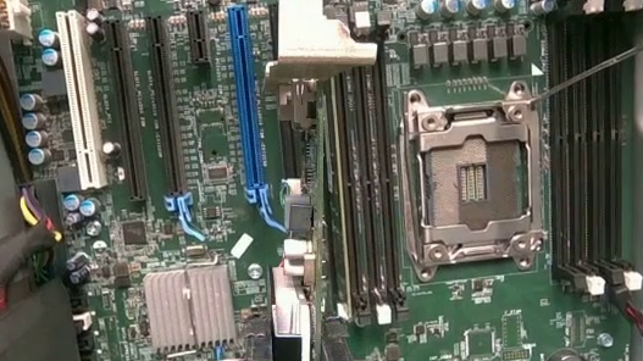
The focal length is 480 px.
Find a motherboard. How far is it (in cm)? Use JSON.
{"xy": [433, 184], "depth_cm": 25.5}
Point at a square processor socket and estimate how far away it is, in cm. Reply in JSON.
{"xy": [471, 156], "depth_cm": 25.4}
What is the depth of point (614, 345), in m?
0.275
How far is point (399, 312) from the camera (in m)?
0.246
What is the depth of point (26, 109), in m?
0.240
